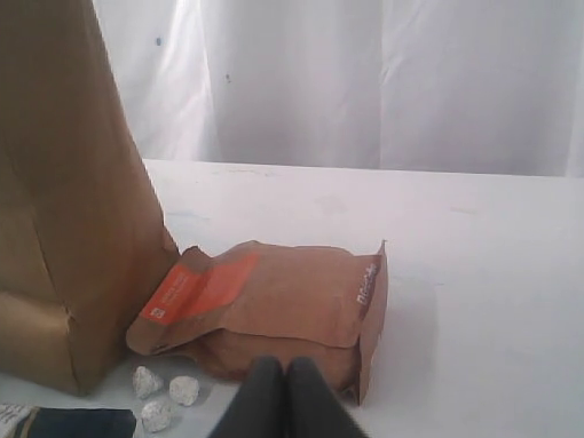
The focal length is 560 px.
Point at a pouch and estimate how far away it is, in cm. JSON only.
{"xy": [265, 303], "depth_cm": 39.4}
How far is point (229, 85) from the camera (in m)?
0.812
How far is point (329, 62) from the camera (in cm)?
76.3
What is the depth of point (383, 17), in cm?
72.3
